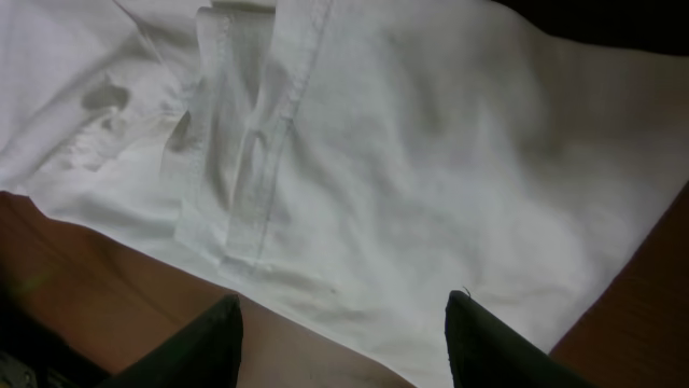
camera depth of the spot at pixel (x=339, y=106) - 17.1 cm
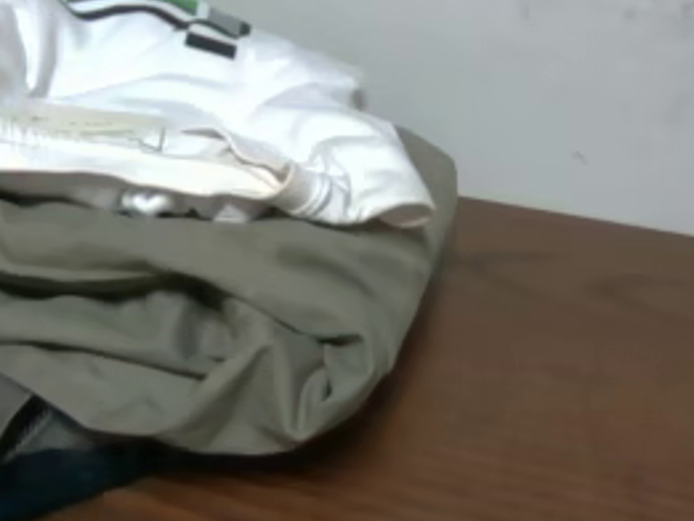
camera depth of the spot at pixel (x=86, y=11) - 46.5 cm
